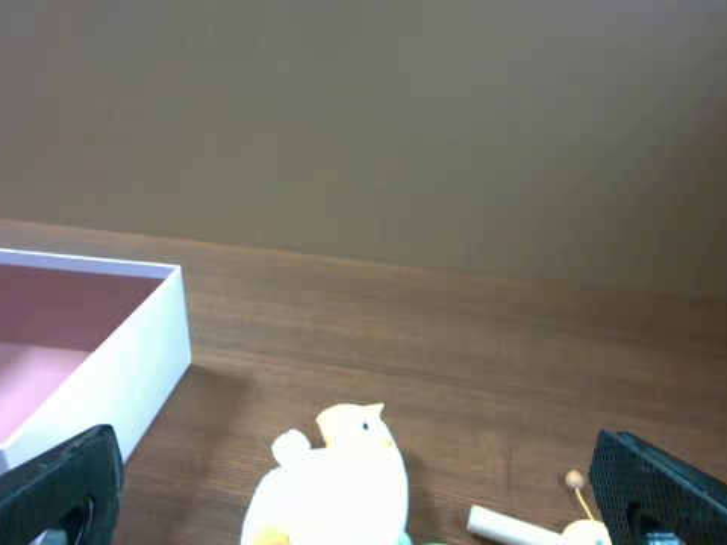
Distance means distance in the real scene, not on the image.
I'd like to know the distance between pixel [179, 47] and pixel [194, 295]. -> approx 29.0 centimetres
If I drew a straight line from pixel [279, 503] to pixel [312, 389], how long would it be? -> About 17.4 centimetres apart.
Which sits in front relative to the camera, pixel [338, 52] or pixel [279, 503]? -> It looks like pixel [279, 503] is nearer.
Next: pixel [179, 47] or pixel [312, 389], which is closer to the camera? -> Closer: pixel [312, 389]
